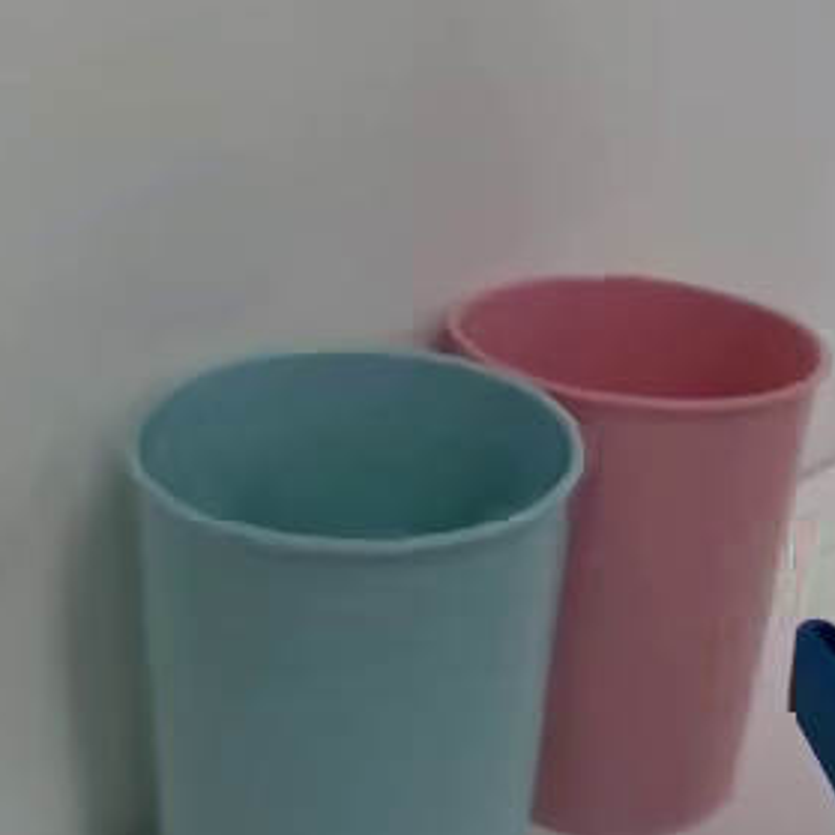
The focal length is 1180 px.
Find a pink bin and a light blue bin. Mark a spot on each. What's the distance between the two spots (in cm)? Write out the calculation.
Pink bin: pixel (692, 432), depth ≈ 46.0 cm
Light blue bin: pixel (348, 624), depth ≈ 36.3 cm
Gap across the image ≈ 14.3 cm
Depth gap = 46.0 - 36.3 = 9.7 cm
Straight-line distance = √(gap across the image² + depth gap²) = √(14.3² + 9.7²) = 17.3 cm
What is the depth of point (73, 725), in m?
0.489
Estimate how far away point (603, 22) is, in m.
0.578
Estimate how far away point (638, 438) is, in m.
0.461
